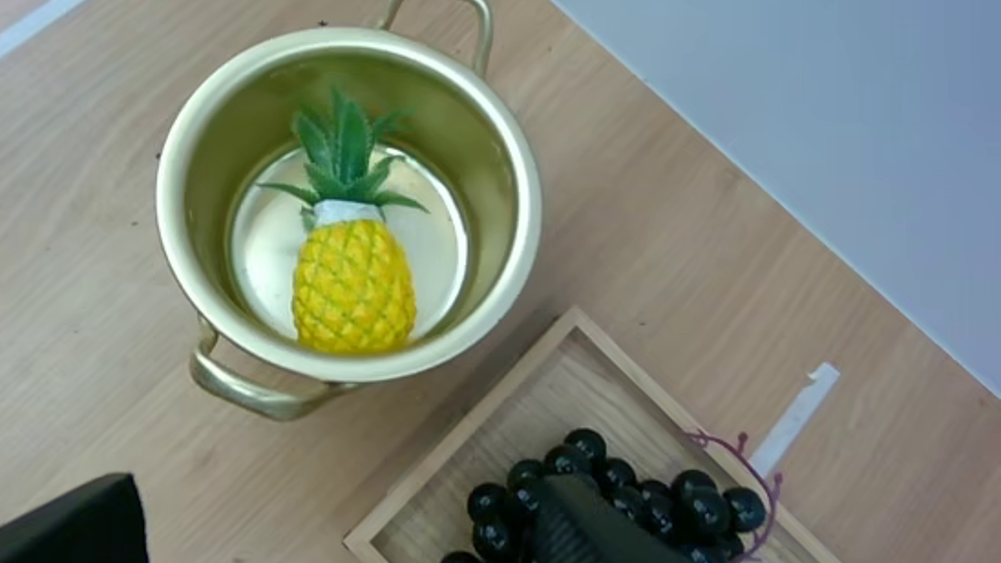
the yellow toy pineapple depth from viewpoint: 12.1 inches
